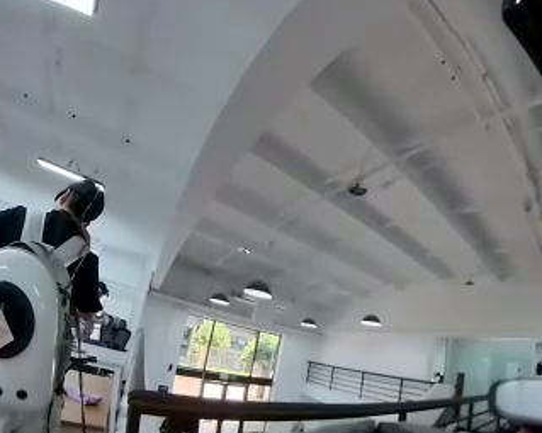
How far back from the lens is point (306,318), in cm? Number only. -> 707
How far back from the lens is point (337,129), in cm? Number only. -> 300
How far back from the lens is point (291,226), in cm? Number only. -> 512
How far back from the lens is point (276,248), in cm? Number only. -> 583
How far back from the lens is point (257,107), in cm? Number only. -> 116
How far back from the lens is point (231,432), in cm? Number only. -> 573
